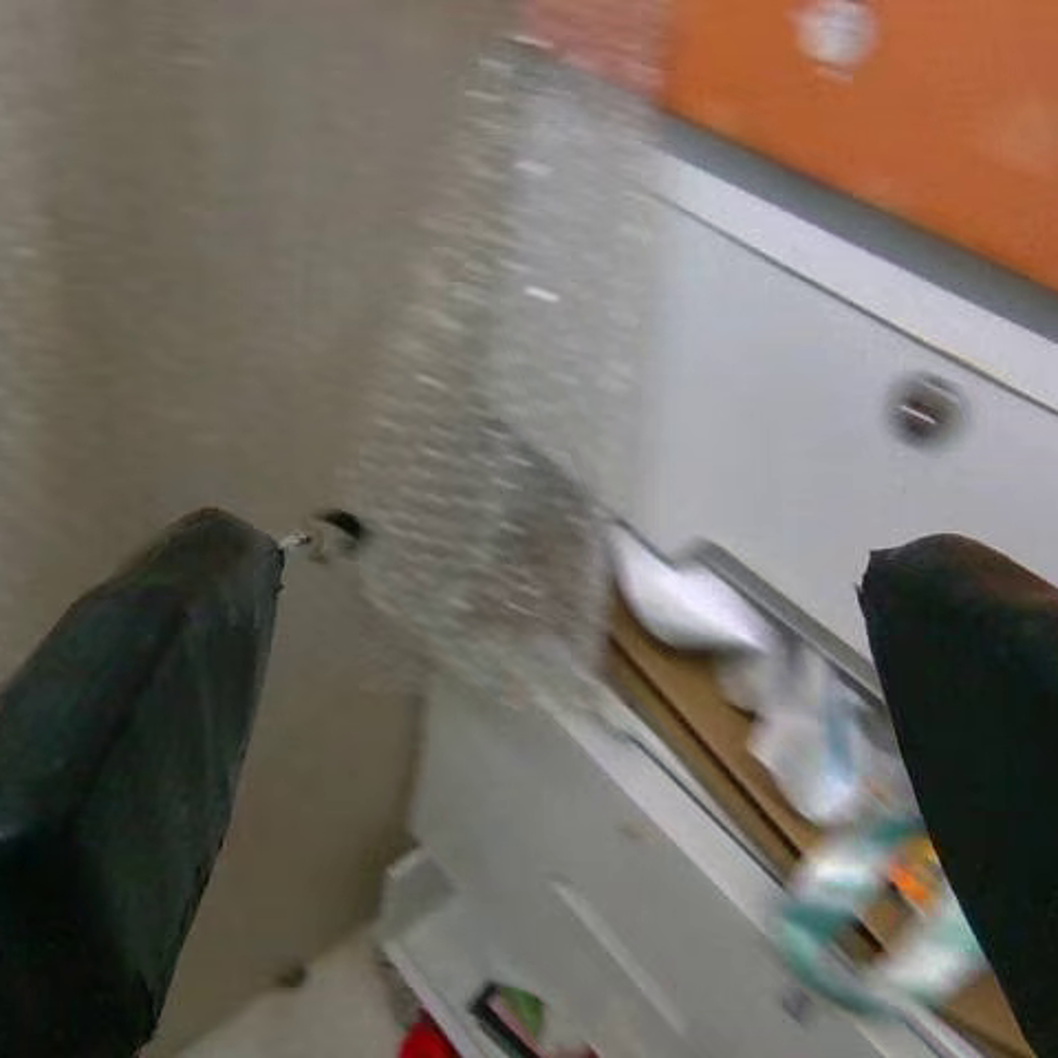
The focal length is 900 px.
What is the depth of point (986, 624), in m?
0.078
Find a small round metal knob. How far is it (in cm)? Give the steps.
Position in the image: (929, 402)
Edge pixels: (927, 375), (927, 444)
Apparent size = 444 - 375 = 69 px
Actual size ≈ 2.2 cm
Depth = focal length * actual size / apparent size = 900 * 2.2 / 69 = 28.7 cm
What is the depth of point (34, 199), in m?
0.263
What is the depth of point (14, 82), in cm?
24.4
